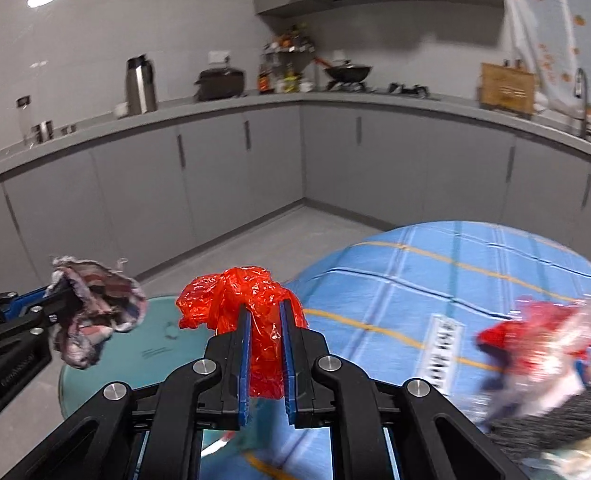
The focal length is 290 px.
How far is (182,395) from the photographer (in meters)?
0.062

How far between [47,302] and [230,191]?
1.409 meters

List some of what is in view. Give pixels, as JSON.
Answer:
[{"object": "red plastic bag", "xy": [242, 300]}]

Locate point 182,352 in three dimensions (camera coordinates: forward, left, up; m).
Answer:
(0.365, 0.155, -0.159)

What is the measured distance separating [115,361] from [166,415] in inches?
13.22

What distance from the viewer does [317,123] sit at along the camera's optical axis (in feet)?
5.462

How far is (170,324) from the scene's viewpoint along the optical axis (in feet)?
1.142

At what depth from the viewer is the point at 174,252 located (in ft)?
4.432

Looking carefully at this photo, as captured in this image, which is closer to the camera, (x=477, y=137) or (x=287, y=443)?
(x=287, y=443)

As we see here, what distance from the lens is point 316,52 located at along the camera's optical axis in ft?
6.533

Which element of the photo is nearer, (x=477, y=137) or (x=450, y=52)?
(x=477, y=137)

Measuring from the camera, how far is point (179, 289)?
1.263 metres

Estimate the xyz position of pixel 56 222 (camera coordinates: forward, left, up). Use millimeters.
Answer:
(839, 910, 68)

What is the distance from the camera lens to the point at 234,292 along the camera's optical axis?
13.2 cm

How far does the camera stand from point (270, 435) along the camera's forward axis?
0.176 metres

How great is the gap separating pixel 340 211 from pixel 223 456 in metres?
1.738

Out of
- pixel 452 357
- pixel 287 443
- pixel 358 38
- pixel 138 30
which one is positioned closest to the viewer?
pixel 287 443

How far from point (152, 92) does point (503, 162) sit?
1.579 metres
